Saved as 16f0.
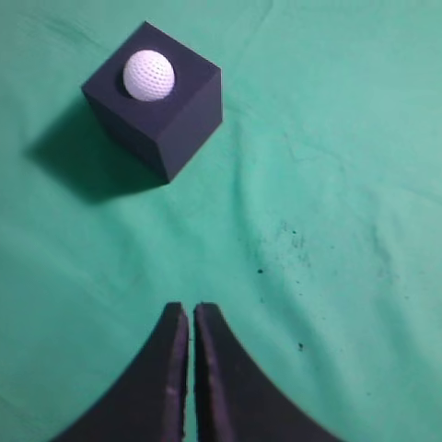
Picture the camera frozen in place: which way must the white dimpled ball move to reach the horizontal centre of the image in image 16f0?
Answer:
right
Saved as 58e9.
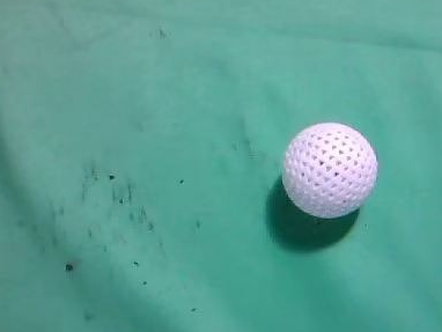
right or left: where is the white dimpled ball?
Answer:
right
